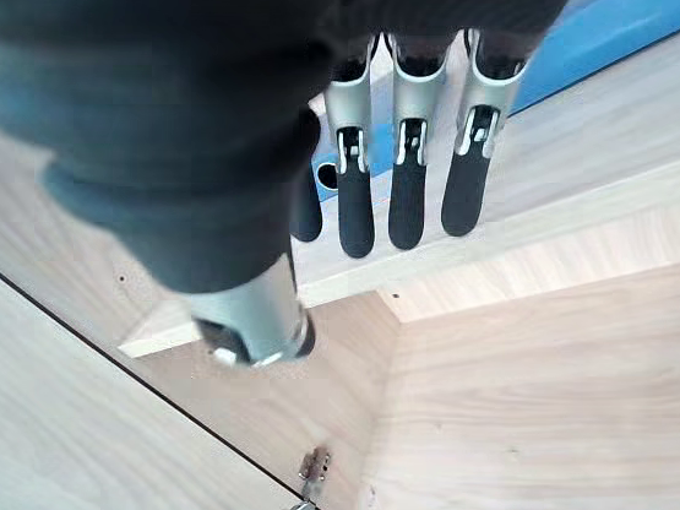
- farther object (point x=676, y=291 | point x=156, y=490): point x=676, y=291
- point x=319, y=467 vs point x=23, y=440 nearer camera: point x=23, y=440
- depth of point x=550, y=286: 48.5 cm
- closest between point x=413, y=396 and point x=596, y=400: point x=596, y=400
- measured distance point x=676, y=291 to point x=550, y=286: 11.8 cm
